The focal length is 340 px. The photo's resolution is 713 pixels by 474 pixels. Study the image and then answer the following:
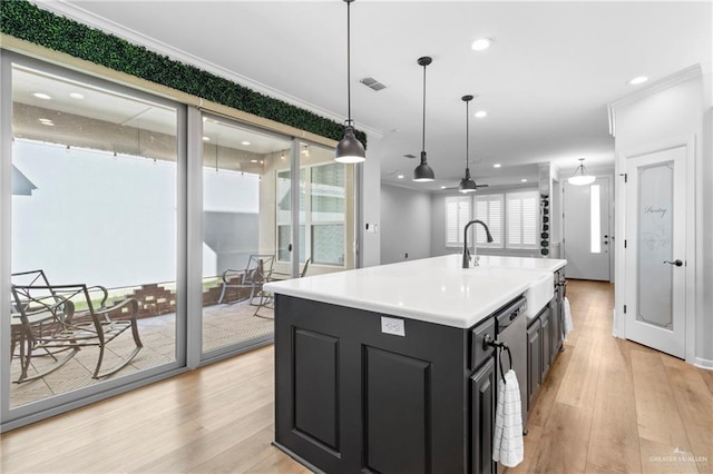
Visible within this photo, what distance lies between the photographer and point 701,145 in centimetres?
315

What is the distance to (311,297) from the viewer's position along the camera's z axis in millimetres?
1733

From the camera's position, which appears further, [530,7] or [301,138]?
[301,138]

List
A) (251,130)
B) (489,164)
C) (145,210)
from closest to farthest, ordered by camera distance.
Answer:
(145,210), (251,130), (489,164)

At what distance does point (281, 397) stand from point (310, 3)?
2.50 meters

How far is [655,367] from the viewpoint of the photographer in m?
3.10

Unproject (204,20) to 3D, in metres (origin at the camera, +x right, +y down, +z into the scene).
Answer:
(-1.11, -1.59, 2.46)

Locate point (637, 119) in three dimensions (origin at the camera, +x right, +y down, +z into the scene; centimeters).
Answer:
(315, -132, 377)

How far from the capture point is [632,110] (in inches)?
151

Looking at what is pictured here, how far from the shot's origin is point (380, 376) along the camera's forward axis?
149cm

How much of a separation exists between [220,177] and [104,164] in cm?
95

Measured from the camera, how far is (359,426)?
5.09 ft

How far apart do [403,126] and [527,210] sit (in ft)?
23.2

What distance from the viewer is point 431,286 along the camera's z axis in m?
1.91

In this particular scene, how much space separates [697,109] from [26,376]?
5.89m

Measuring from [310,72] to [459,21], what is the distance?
145 cm

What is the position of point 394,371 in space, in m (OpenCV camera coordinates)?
(0.17, 0.58, 1.45)

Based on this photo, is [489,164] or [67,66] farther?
[489,164]

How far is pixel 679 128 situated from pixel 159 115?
492 cm

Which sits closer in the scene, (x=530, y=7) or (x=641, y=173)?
(x=530, y=7)

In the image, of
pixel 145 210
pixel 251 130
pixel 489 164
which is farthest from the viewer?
pixel 489 164

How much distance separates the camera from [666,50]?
2.83 meters

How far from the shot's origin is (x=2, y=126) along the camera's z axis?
2.10 meters
